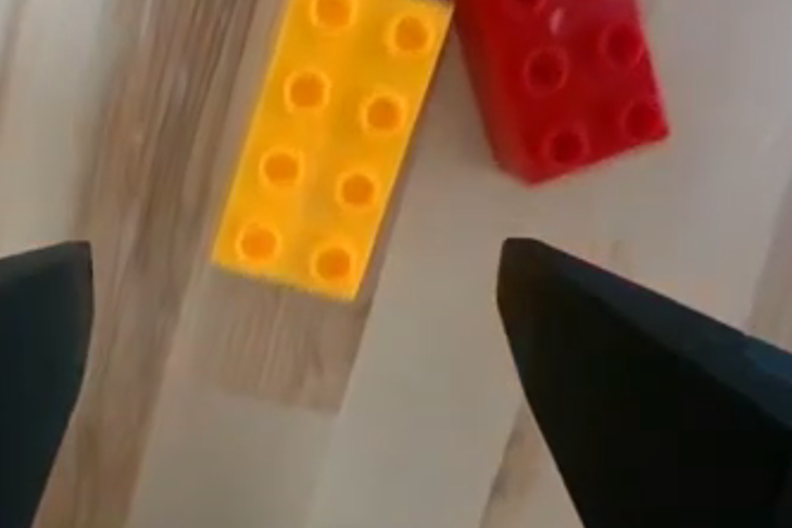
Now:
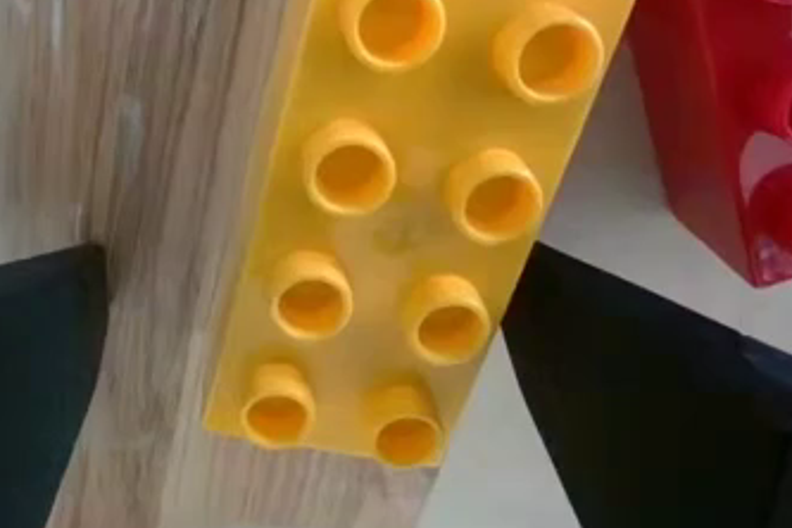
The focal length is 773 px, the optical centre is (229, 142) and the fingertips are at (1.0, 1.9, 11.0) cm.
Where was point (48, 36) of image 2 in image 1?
[141, 21]
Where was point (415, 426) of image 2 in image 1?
[338, 254]
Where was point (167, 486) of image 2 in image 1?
[172, 351]
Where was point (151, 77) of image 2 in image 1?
[195, 52]
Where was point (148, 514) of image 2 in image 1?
[156, 374]
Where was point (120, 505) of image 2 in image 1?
[137, 369]
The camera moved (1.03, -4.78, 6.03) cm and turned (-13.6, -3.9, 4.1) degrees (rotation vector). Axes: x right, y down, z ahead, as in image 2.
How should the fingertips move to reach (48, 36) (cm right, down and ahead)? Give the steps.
Same point in image 1: (141, 21)
Lens distortion: small
Corrected for the turn = (141, 21) rotated by (13.6, 3.9, -4.1) degrees = (174, -171)
Shift in y = -171 - 36 = -207 px
Pixels from centre = -171 - 142 = -313 px
Depth = (focal length * move down - pixels from centre * move ahead) / shift = (773 * (-4.78) - (-313) * 6.03) / (-207) = (-3694.94 - (-1887.39)) / (-207) = -1807.55 / (-207) = 8.7 cm
Right of the camera = (x - centre x) * depth / focal length = (48 - 229) * 8.7 / 773 = -2.0 cm
Down from the camera = (y - centre y) * depth / focal length = (36 - 142) * 8.7 / 773 = -1.2 cm
Offset = (right, down, depth) - fingertips = (-2.0, -1.2, 8.7) - (1.0, 1.9, 11.0) = (-3.0, -3.1, -2.3) cm
Between the fingers? no
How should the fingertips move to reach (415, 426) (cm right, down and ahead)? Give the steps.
Same point in image 1: (338, 254)
Lens distortion: small
Corrected for the turn = (338, 254) rotated by (13.6, 3.9, -4.1) degrees = (393, 60)
Shift in y = 60 - 426 = -366 px
Pixels from centre = 60 - 142 = -82 px
Depth = (focal length * move down - pixels from centre * move ahead) / shift = (773 * (-4.78) - (-82) * 6.03) / (-366) = (-3694.94 - (-494.46)) / (-366) = -3200.48 / (-366) = 8.7 cm
Right of the camera = (x - centre x) * depth / focal length = (415 - 229) * 8.7 / 773 = 2.1 cm
Down from the camera = (y - centre y) * depth / focal length = (426 - 142) * 8.7 / 773 = 3.2 cm
Offset = (right, down, depth) - fingertips = (2.1, 3.2, 8.7) - (1.0, 1.9, 11.0) = (1.1, 1.3, -2.3) cm
Between the fingers? maybe
